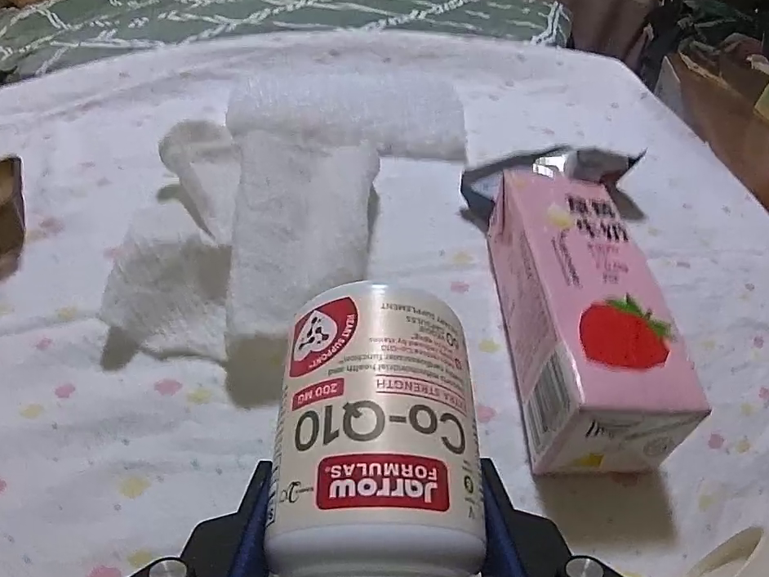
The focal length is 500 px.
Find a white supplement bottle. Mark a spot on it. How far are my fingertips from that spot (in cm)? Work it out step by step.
Where the fingertips would meet: at (366, 486), depth ≈ 13.1 cm
White supplement bottle: at (374, 537), depth ≈ 8.3 cm
Ahead = object depth - fingertip depth = 8.3 - 13.1 = -4.8 cm
Right of the fingertips ≈ 0.1 cm
Down from the fingertips ≈ -0.3 cm
Distance = √(ahead² + right² + down²) = √((-4.8)² + 0.1² + (-0.3)²) = 4.8 cm
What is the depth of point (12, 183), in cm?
20.9
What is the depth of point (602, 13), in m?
2.128
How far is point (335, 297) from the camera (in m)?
0.115
